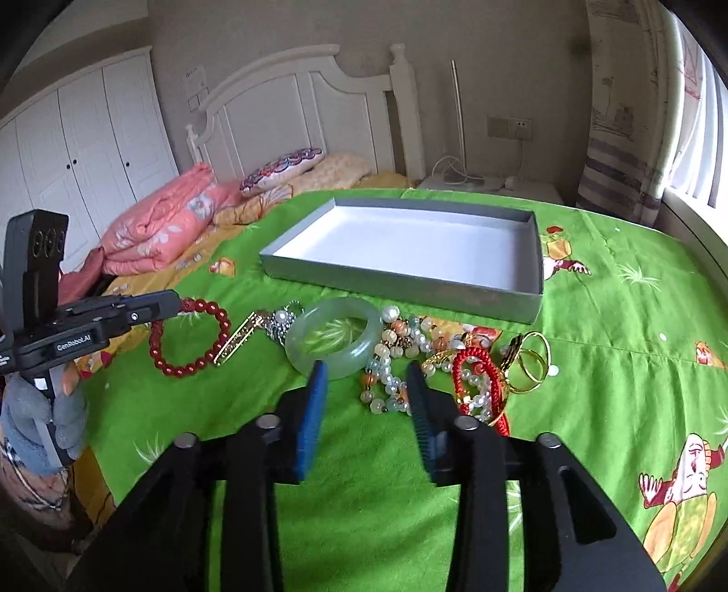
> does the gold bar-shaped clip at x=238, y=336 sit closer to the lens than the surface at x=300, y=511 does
no
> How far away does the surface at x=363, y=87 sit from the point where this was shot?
approximately 874 millimeters
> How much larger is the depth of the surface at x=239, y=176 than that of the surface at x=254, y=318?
approximately 1206 millimeters
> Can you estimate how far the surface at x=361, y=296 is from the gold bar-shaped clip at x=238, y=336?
approximately 124 millimeters
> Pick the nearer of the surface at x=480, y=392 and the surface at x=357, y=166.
the surface at x=480, y=392
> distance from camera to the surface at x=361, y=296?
approximately 264 millimeters
